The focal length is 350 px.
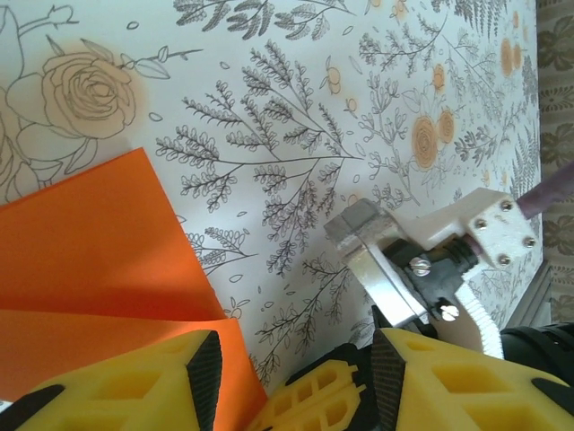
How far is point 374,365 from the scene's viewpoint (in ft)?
0.303

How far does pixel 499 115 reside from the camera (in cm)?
37.0

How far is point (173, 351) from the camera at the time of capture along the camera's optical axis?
77 millimetres

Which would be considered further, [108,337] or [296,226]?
[296,226]

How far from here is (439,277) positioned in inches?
4.22

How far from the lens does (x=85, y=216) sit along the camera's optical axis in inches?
4.23

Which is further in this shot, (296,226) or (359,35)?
(359,35)

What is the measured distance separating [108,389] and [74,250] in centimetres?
5.4

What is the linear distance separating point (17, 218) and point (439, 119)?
0.274m

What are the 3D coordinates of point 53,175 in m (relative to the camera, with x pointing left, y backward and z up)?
(0.070, -0.102, 0.012)

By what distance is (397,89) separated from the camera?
0.754ft

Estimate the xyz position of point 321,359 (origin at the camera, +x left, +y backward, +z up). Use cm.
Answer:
(-1.5, -16.7, -6.9)

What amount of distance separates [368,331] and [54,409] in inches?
7.40

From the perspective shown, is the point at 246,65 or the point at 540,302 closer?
the point at 246,65

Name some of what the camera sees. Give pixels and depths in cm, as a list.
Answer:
- paper (100, 260): 11.1 cm

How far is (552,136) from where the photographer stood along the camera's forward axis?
1.674 feet

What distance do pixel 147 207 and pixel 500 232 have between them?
0.376ft

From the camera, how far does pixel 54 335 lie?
100 millimetres
